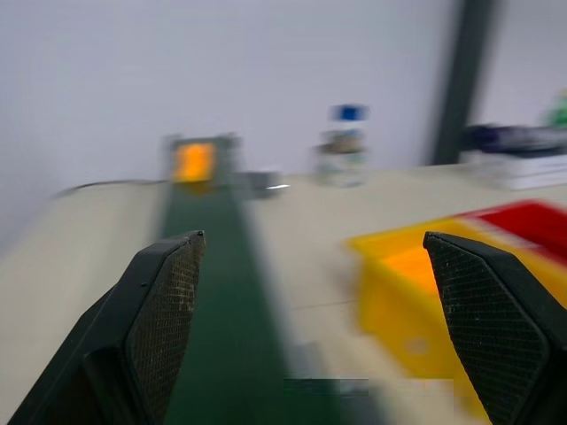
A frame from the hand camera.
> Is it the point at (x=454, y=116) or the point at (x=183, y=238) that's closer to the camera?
point at (x=183, y=238)
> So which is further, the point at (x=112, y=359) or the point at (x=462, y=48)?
point at (x=462, y=48)
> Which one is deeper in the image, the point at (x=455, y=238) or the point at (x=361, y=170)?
point at (x=361, y=170)
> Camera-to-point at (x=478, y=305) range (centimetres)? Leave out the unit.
7.6
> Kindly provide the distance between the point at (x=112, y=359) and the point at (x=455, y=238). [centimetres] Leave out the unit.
8.5
